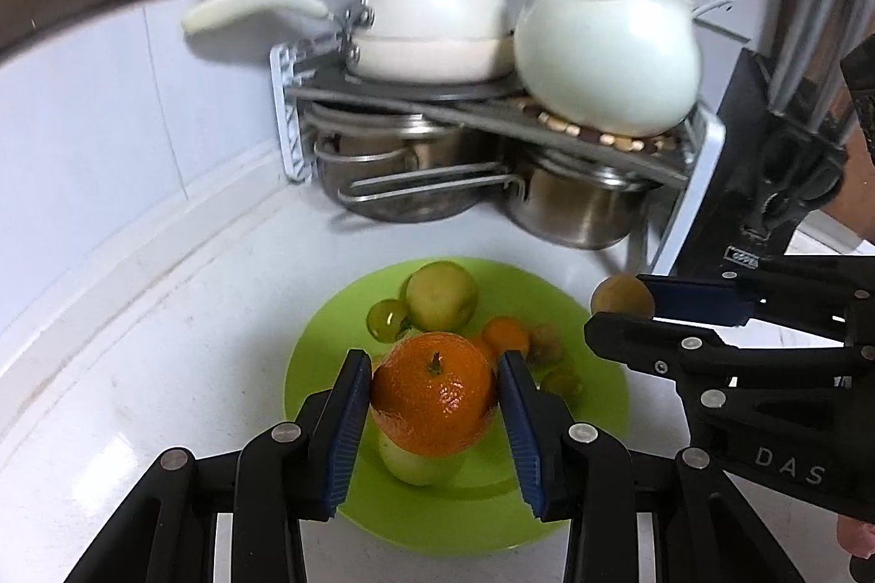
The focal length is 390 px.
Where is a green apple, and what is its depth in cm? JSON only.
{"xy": [443, 295], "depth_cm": 25.5}
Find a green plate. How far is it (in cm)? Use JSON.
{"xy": [478, 512], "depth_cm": 17.5}
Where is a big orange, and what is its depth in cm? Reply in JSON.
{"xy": [432, 389], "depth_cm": 10.6}
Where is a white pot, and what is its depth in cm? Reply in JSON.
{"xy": [604, 38], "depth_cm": 20.6}
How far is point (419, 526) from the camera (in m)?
0.166
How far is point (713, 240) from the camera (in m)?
0.268
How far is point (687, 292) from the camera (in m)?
0.136
